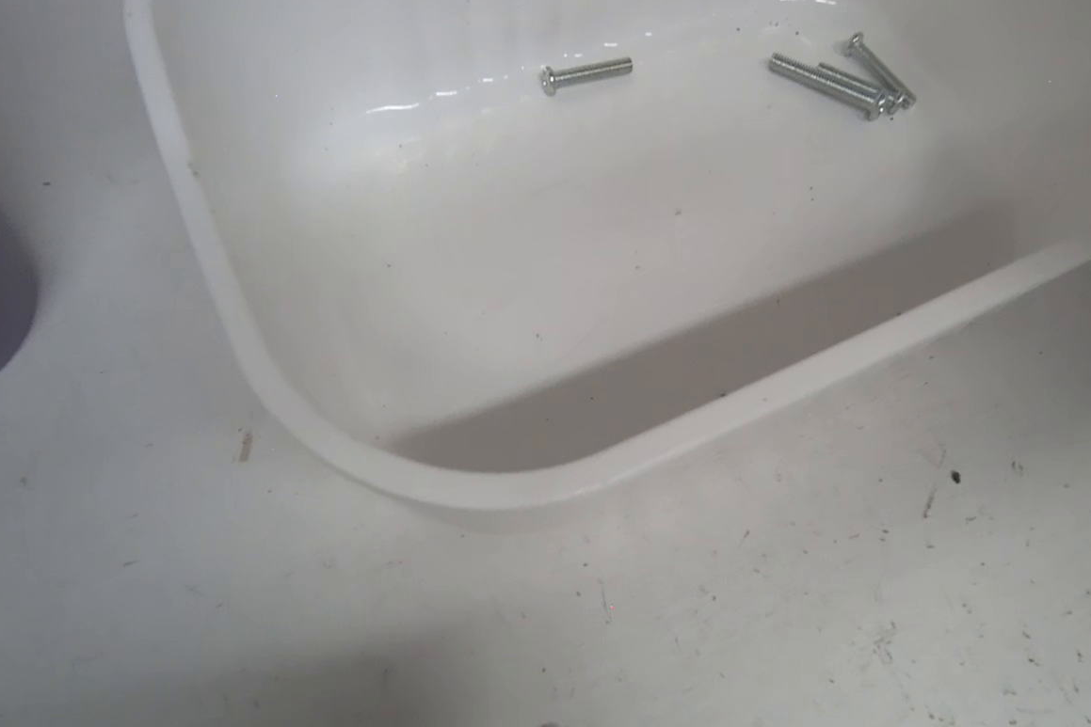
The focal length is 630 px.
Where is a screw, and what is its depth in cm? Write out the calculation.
Pixel: (606, 69)
Edge pixels: (540, 82), (631, 71)
Size in the image = sqrt((631 - 540)^2 + (82 - 71)^2) = 92 px
Real size ≈ 3.3 cm
Depth = focal length * real size / size in the image = 630 * 3.3 / 92 = 22.6 cm
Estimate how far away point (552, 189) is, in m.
0.203
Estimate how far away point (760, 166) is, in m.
0.216
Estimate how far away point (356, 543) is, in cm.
16.2
